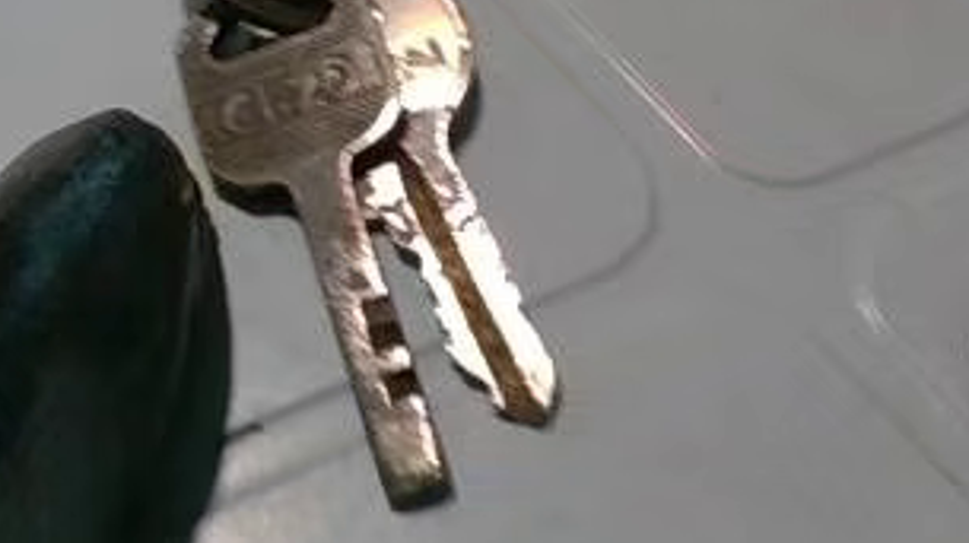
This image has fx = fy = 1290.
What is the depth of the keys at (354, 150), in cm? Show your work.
Real size ≈ 2.1 cm
Edges: (213, 187), (456, 125)
Apparent size = √((456 - 213)² + (187 - 125)²) = 251 px
Distance = focal length × real size / apparent size = 1290 × 2.1 / 251 = 10.8 cm
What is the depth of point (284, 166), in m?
0.107
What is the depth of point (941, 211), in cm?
11.3
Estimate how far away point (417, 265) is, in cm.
10.6
